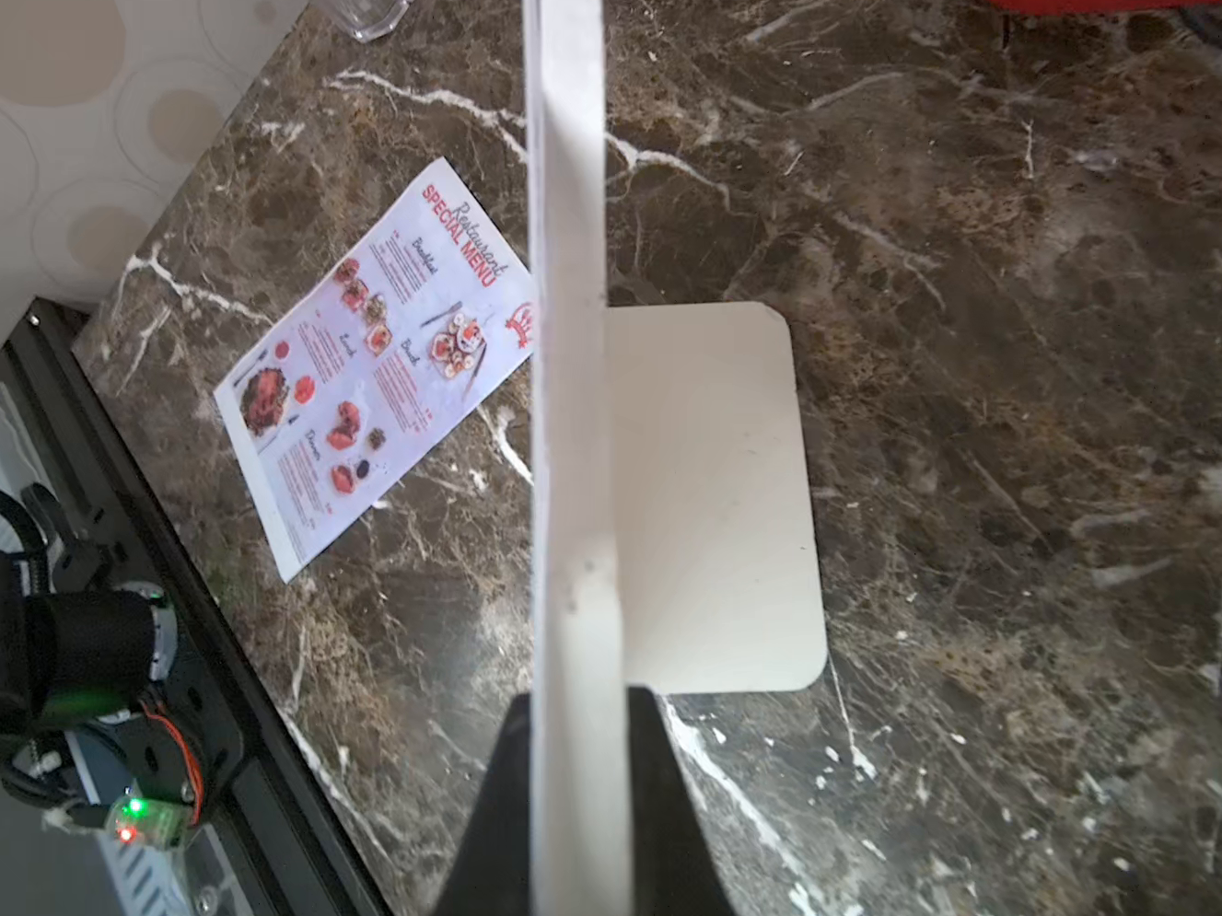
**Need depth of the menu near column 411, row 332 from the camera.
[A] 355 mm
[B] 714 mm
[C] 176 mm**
[A]

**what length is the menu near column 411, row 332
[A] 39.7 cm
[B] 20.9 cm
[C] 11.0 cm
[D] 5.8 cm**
[B]

